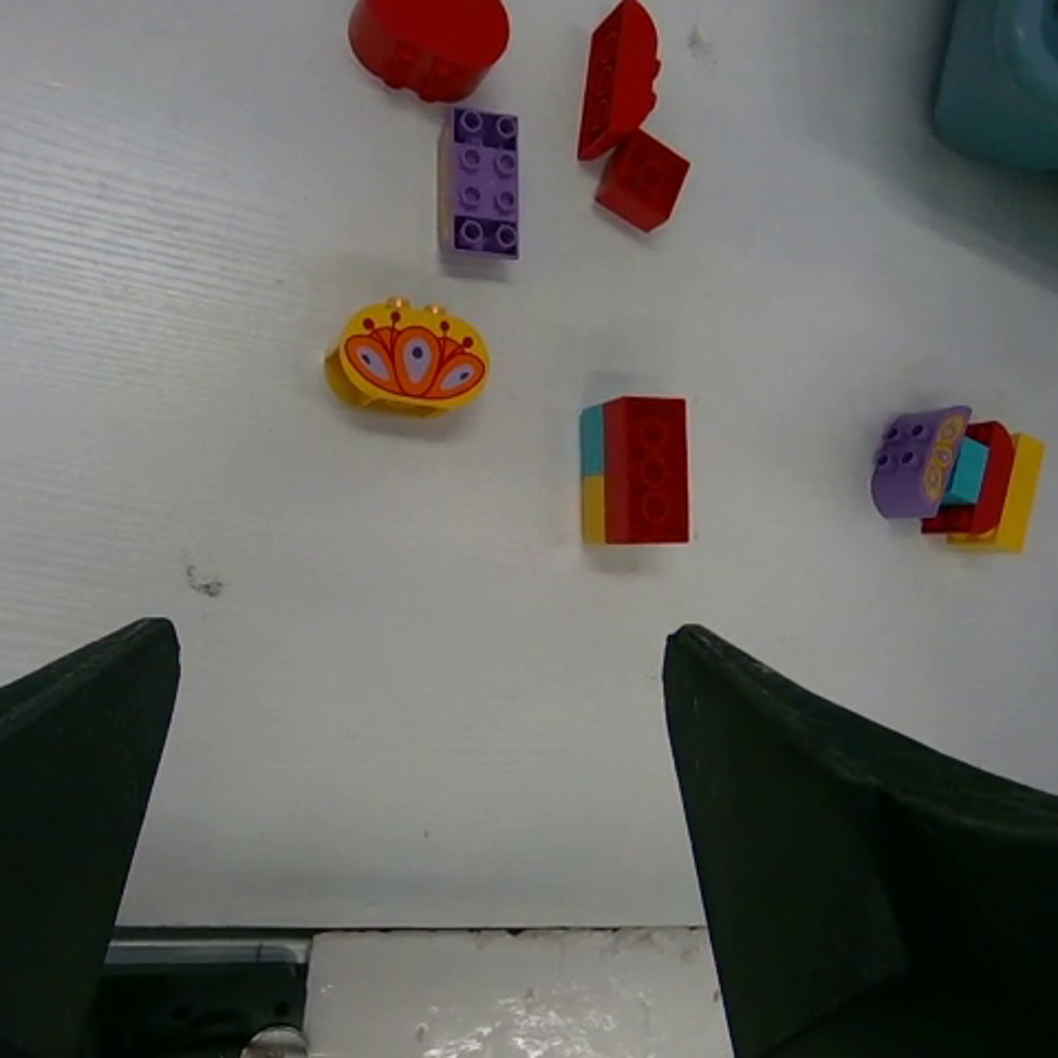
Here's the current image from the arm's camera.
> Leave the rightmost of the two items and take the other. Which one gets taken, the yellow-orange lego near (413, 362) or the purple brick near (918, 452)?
the yellow-orange lego
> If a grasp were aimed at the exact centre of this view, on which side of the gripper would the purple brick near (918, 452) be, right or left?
right
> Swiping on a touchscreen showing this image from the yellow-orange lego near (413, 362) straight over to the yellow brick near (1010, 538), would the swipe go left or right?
right
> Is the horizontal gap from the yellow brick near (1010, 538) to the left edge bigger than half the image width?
yes
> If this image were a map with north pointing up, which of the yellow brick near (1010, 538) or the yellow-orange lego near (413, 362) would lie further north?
the yellow-orange lego
